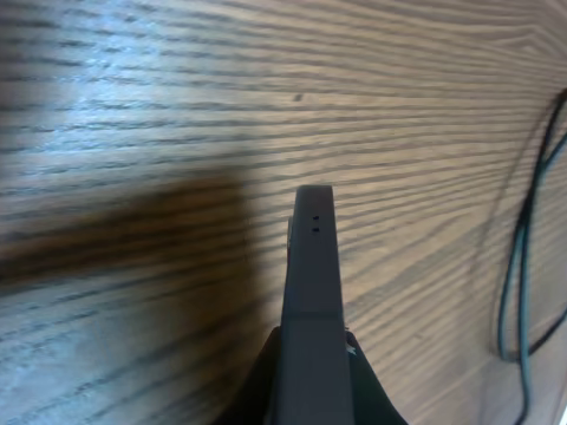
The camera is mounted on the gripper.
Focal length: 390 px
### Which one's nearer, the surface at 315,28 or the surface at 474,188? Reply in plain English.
The surface at 315,28, by the look of it.

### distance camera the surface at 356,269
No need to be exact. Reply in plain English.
Approximately 15 cm.

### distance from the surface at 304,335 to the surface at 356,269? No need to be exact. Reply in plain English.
Roughly 8 cm.

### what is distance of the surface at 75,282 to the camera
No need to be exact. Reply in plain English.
Somewhere near 9 cm.

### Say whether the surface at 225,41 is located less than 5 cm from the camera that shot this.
Nope.

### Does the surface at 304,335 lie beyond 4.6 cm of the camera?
Yep.

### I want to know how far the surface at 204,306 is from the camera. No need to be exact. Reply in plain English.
Depth: 12 cm.

